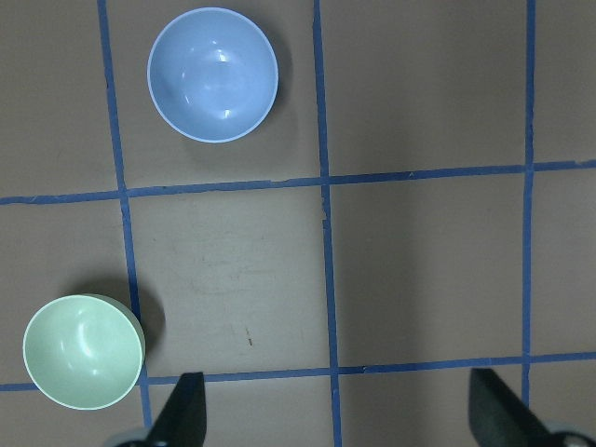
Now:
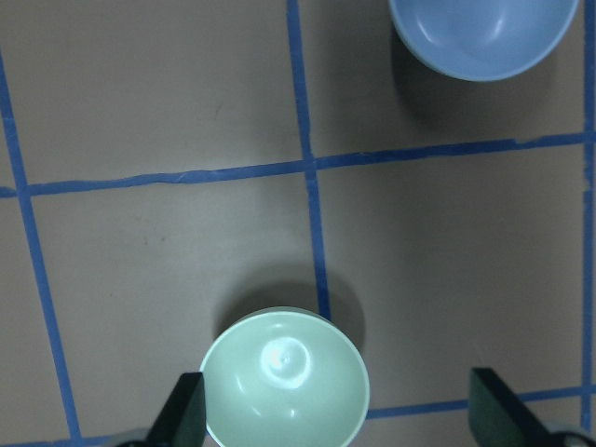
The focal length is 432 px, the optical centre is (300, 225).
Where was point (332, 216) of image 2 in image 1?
[140, 231]
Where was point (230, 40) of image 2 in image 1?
[67, 107]
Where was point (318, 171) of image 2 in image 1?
[129, 198]
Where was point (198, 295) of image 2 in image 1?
[45, 285]
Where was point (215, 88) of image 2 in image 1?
[57, 139]
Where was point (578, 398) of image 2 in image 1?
[334, 379]
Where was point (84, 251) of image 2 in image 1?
out of view
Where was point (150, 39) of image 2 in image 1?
[13, 105]
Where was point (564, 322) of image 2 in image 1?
[318, 318]
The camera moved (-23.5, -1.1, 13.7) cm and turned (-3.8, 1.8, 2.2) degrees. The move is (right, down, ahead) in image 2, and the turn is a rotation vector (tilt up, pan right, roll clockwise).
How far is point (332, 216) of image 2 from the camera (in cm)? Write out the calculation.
In image 1: (140, 231)
Lens distortion: small
Corrected for the turn = (140, 231) rotated by (3.8, -1.8, -2.2) degrees = (124, 209)
Shift in x = 124 - 332 = -208 px
Pixels from centre = 124 - 300 = -176 px
Depth = (focal length * move right - pixels from centre * move ahead) / shift = (432 * (-23.5) - (-176) * 13.7) / (-208) = (-10152 - (-2411.2)) / (-208) = -7740.8 / (-208) = 37.2 cm
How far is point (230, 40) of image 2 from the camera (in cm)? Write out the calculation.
In image 1: (67, 107)
Lens distortion: small
Corrected for the turn = (67, 107) rotated by (3.8, -1.8, -2.2) degrees = (39, 83)
Shift in x = 39 - 230 = -191 px
Pixels from centre = 39 - 300 = -261 px
Depth = (focal length * move right - pixels from centre * move ahead) / shift = (432 * (-23.5) - (-261) * 13.7) / (-191) = (-10152 - (-3575.7)) / (-191) = -6576.3 / (-191) = 34.4 cm
